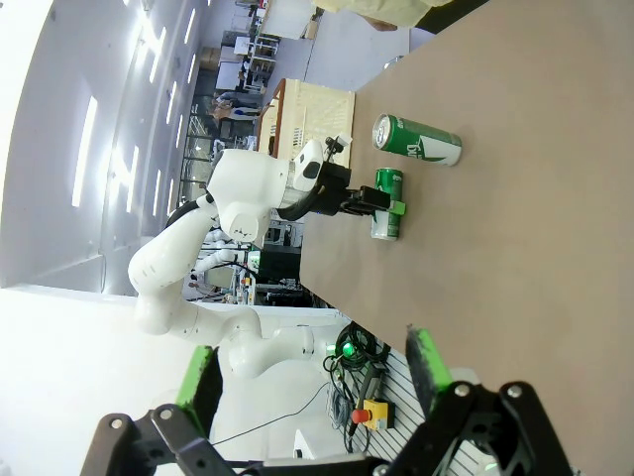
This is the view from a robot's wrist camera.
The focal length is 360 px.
The distance from the camera to the point at <105, 210> comes out to 3.9 m.
The point at <72, 32> and the point at <454, 276> differ in depth, and the closer of them is the point at <454, 276>.
The picture puts the point at <84, 270> at a depth of 3.4 m.
The Euclidean distance from the point at <84, 270> to the point at <105, 210> measures 0.9 m.
A string stretched from the point at <124, 241> to the point at <497, 316> would measure 5.2 m.
The estimated depth of the point at <124, 241> from the camera is 4.7 m.
